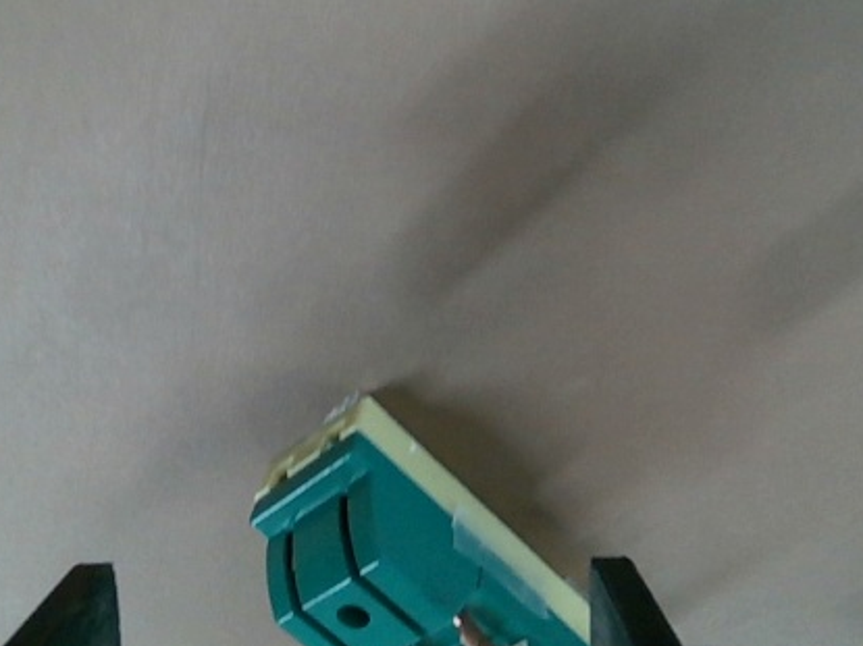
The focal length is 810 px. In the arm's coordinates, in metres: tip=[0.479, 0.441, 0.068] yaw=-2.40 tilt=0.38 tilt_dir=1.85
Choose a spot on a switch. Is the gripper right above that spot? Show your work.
Switch: at (404, 578)
Spot straight below the gripper: (411, 385)
Error right in the image ≈ 0.005 m
Error up in the image ≈ -0.027 m
Image right, in the arm's axes = (cos(yaw), sin(yaw)) = (cos(-2.40), sin(-2.40)) = (-0.737, -0.675)
Image up, in the arm's axes = (-sin(yaw), cos(yaw)) = (0.675, -0.737)
Move = error right · image right + error up · image up = 0.005 · (-0.737, -0.675) + (-0.027) · (0.675, -0.737) = (-0.022, 0.017) m
New position = tip + move = (0.479, 0.441) + (-0.022, 0.017) = (0.457, 0.458) m
Length of the move = √((-0.022)² + 0.017²) = 0.028 m
Lined up (within 0.02 m)? 0.028 ≥ 0.02, so no
